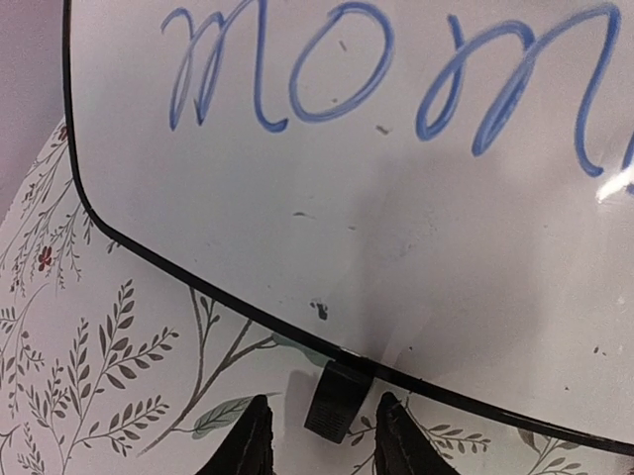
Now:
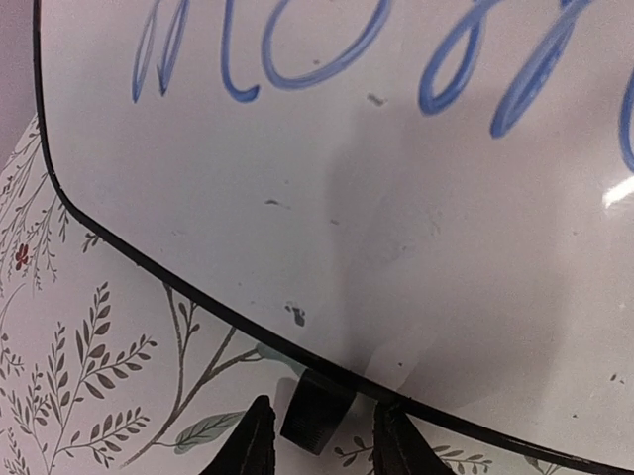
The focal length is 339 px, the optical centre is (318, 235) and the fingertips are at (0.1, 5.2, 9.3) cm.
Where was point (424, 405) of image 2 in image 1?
[432, 385]
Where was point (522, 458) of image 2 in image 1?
[518, 434]
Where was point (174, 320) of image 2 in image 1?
[196, 312]
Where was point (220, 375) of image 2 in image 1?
[238, 362]
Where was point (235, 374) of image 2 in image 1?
[252, 360]
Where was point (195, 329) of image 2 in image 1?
[215, 320]
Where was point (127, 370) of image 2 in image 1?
[149, 360]
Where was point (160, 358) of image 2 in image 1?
[182, 348]
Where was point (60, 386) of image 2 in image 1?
[81, 379]
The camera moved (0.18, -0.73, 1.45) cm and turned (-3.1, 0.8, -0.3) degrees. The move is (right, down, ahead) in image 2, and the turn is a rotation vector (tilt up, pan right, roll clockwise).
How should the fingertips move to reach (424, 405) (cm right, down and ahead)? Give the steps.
Same point in image 1: (432, 385)
Lens distortion: too large to triangulate
Depth by eye ≈ 7.9 cm
Right of the camera ≈ 2.8 cm
Down from the camera ≈ 4.5 cm
Offset = (right, down, depth) − fingertips = (2.8, 4.5, 7.9) − (0.1, 5.2, 9.3) = (2.7, -0.7, -1.4) cm
Between the fingers? maybe
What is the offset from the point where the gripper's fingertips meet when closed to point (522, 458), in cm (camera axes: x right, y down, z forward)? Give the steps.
Same point in image 1: (518, 434)
Lens distortion: too large to triangulate
Depth by eye ≈ 8.5 cm
Right of the camera ≈ 7.1 cm
Down from the camera ≈ 7.8 cm
Offset = (right, down, depth) − fingertips = (7.1, 7.8, 8.5) − (0.1, 5.2, 9.3) = (7.0, 2.6, -0.8) cm
Between the fingers? no
